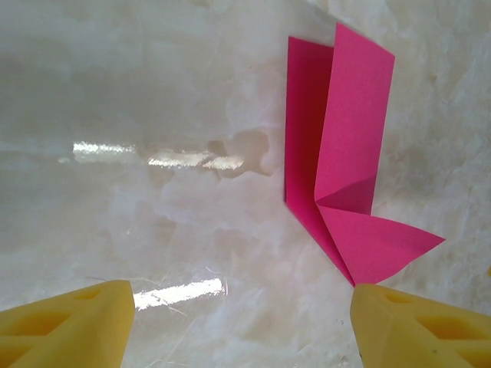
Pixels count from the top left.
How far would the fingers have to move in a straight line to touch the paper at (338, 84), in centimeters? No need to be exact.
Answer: 15 centimetres
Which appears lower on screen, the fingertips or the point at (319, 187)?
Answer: the fingertips
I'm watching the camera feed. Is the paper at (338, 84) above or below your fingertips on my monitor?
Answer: above
